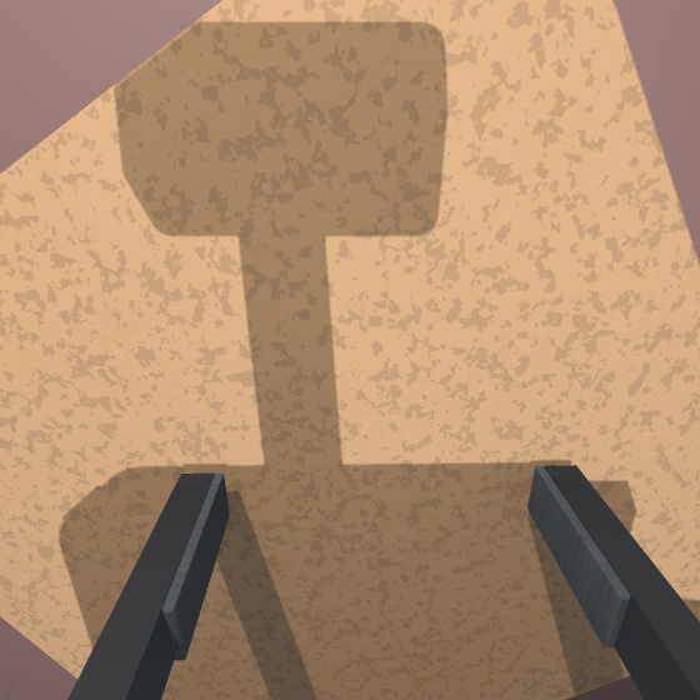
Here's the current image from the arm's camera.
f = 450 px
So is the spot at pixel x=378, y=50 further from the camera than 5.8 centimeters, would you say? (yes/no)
Yes
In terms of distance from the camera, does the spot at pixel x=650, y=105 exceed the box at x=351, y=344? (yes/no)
Yes
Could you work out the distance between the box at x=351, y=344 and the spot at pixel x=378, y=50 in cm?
6 centimeters
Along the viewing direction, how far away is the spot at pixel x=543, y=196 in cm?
10 centimeters
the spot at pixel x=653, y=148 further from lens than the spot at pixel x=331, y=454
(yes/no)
No
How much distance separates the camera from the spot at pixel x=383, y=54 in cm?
9 centimeters
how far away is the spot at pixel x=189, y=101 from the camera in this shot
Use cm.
9 centimeters
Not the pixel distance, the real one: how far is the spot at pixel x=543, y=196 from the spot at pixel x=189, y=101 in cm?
8 centimeters
